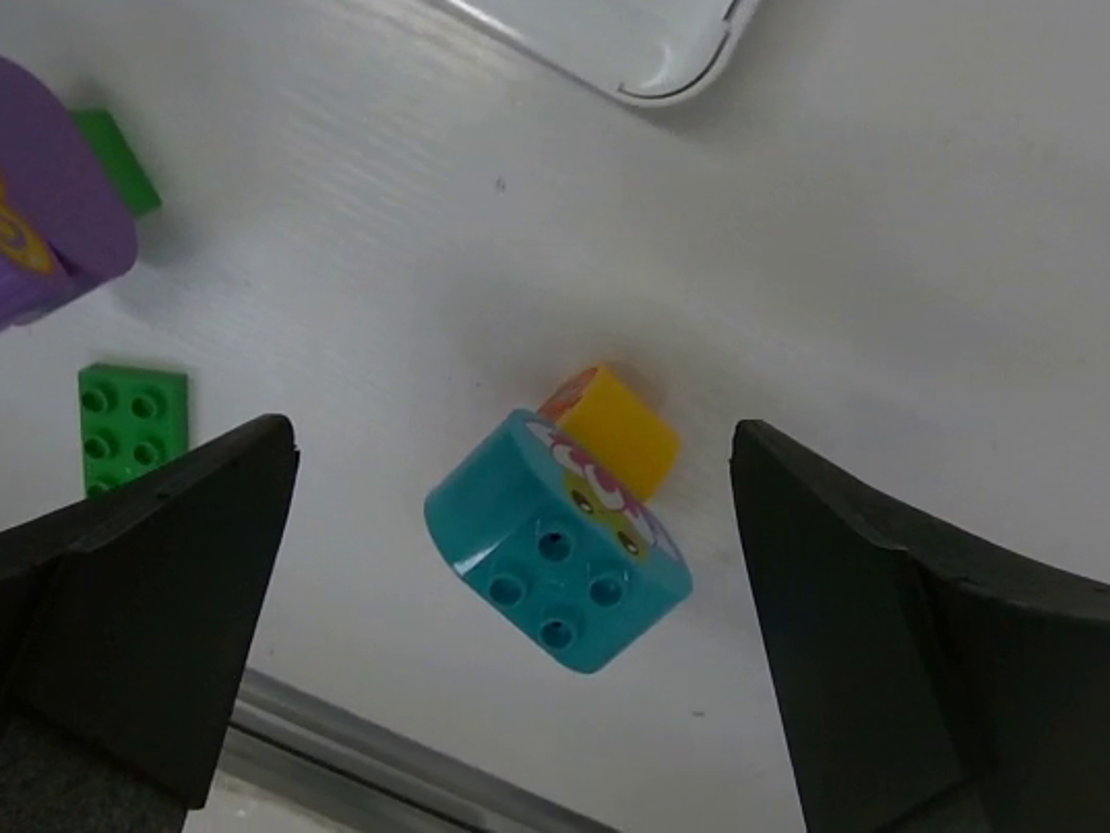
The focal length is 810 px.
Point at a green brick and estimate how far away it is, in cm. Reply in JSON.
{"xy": [135, 408], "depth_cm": 25.3}
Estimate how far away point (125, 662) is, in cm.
9.0
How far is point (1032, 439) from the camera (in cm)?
24.6
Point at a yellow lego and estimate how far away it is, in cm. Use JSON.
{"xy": [594, 408], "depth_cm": 22.0}
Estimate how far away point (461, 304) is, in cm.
24.7
